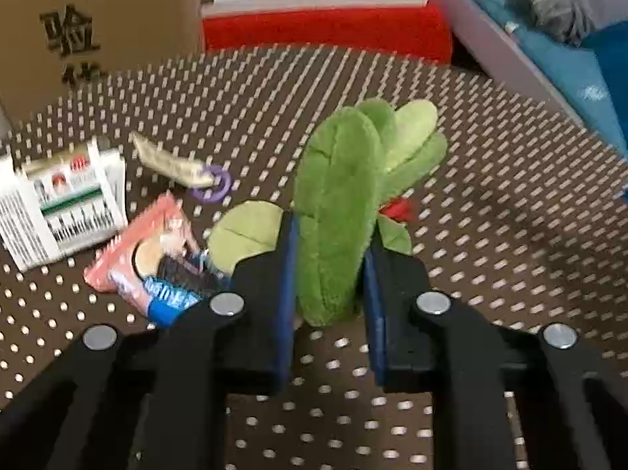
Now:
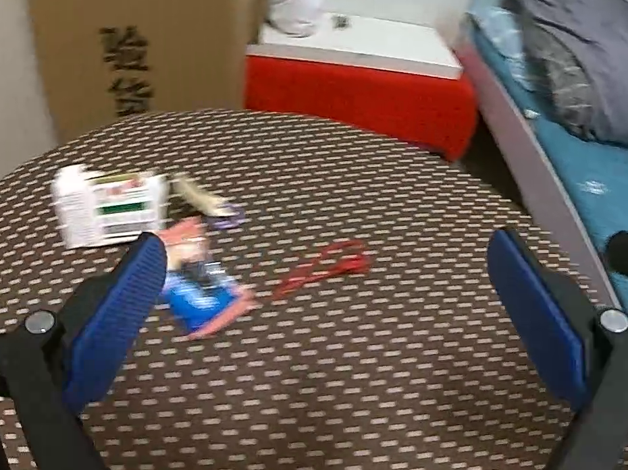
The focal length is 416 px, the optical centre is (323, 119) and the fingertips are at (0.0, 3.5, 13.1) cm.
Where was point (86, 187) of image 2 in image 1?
[23, 184]
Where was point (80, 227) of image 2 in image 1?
[24, 240]
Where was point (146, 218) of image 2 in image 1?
[102, 209]
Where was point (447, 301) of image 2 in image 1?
[518, 235]
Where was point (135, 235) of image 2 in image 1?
[94, 235]
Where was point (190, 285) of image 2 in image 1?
[180, 291]
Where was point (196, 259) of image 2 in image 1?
[179, 253]
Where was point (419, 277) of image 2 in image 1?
[475, 213]
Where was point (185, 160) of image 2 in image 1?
[148, 126]
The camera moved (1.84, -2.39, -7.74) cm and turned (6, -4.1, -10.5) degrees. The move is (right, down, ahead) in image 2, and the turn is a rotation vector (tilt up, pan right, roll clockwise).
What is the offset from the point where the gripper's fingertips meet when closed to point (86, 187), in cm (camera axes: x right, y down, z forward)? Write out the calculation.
Same point in image 1: (23, 184)
Lens distortion: too large to triangulate
Depth by eye ≈ 25.8 cm
Right of the camera ≈ -16.9 cm
Down from the camera ≈ 4.8 cm
From the fingertips = (right, down, depth) - fingertips = (-16.9, 4.8, 25.8) - (0.0, 3.5, 13.1) = (-16.9, 1.3, 12.7) cm
If I closed now, would that point be between the fingertips? no
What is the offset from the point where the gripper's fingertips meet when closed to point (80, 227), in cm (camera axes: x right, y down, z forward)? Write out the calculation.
Same point in image 1: (24, 240)
Lens distortion: too large to triangulate
Depth by eye ≈ 25.5 cm
Right of the camera ≈ -17.5 cm
Down from the camera ≈ 7.8 cm
From the fingertips = (right, down, depth) - fingertips = (-17.5, 7.8, 25.5) - (0.0, 3.5, 13.1) = (-17.5, 4.3, 12.4) cm
If I closed now, would that point be between the fingertips? no
